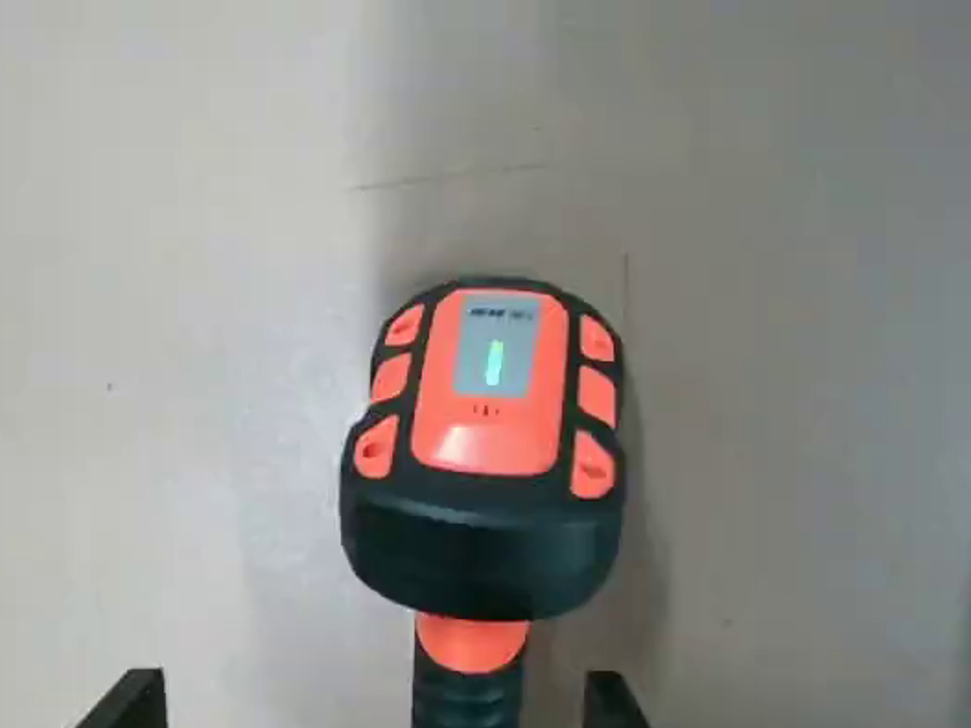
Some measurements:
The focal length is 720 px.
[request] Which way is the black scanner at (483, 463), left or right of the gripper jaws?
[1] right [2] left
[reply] [1] right
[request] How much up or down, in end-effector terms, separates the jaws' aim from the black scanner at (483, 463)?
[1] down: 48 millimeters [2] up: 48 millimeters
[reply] [2] up: 48 millimeters
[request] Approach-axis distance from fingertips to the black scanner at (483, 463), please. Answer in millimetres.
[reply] 8 millimeters
